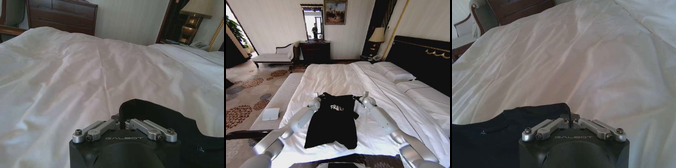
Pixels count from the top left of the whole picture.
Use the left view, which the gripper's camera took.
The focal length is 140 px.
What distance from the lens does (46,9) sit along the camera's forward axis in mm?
2300

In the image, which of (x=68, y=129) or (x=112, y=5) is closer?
(x=68, y=129)

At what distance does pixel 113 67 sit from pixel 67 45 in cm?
36.6

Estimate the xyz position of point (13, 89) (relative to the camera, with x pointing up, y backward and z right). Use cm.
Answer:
(-1.0, -38.0, -27.5)

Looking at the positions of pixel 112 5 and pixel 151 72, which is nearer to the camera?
pixel 151 72

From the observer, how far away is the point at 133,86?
0.540 meters

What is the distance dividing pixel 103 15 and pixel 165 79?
2.735m

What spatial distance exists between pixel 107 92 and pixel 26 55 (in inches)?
16.12

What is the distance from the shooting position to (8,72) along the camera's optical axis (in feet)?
1.452

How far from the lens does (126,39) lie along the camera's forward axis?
3.263 metres

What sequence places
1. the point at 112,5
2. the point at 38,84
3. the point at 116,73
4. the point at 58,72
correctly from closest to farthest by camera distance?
the point at 38,84 → the point at 58,72 → the point at 116,73 → the point at 112,5

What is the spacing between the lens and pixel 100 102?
0.399 metres

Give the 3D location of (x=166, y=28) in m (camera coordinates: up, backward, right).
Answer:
(1.291, -3.105, 1.224)

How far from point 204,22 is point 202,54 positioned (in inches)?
58.10

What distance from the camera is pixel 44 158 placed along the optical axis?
24.8cm

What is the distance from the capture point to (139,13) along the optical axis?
9.941 feet

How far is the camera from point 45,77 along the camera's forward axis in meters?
0.473
